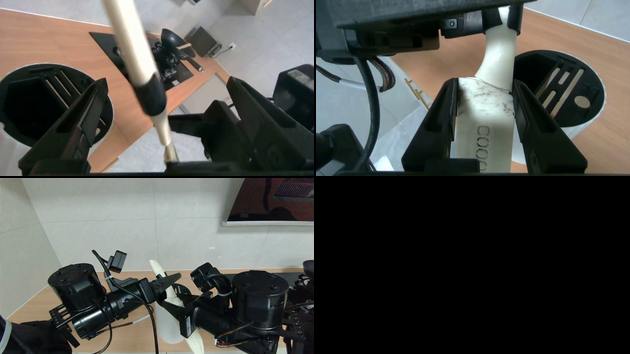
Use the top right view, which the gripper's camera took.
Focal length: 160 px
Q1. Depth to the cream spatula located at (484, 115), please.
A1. 4.7 inches.

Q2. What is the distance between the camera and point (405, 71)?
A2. 23.4 inches.

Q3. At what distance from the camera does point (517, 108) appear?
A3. 4.2 inches.

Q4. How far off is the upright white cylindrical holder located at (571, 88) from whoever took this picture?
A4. 9.2 inches.

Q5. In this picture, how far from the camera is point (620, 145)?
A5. 14.3 inches.

